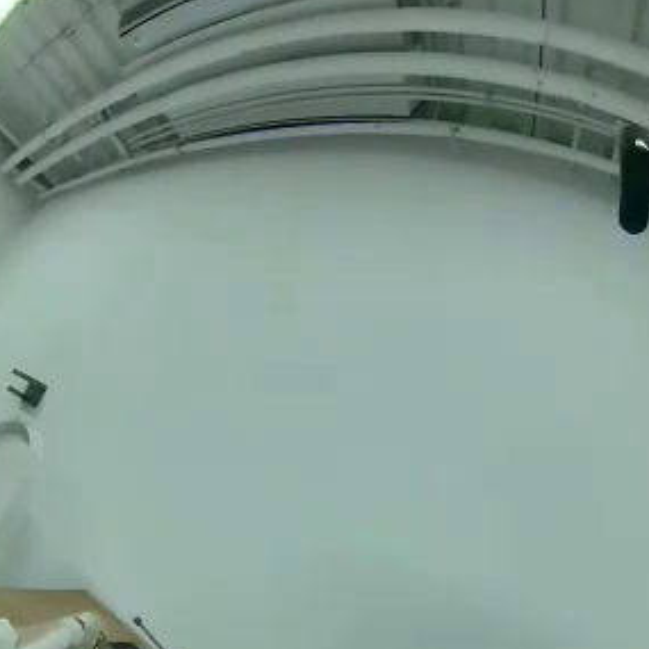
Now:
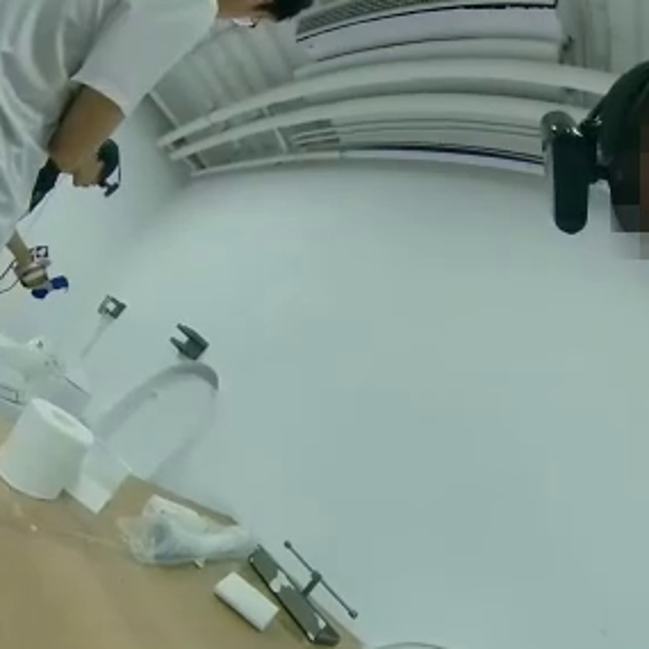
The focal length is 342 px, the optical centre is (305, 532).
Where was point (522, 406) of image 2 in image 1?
[385, 402]
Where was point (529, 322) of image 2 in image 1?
[385, 299]
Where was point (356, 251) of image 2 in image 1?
[192, 253]
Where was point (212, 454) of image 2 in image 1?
[62, 516]
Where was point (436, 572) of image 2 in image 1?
[310, 623]
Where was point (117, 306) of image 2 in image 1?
out of view
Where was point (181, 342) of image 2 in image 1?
[20, 389]
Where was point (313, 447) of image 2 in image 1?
[157, 493]
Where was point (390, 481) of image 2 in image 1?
[243, 521]
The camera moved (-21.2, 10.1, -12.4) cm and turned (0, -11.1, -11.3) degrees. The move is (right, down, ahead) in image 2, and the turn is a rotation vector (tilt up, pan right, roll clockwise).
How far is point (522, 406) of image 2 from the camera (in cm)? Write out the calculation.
Match in image 1: (385, 402)
Lens distortion: too large to triangulate
Depth ≈ 79.4 cm
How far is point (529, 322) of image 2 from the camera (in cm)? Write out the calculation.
Match in image 1: (385, 299)
Lens distortion: too large to triangulate
Depth ≈ 82.7 cm
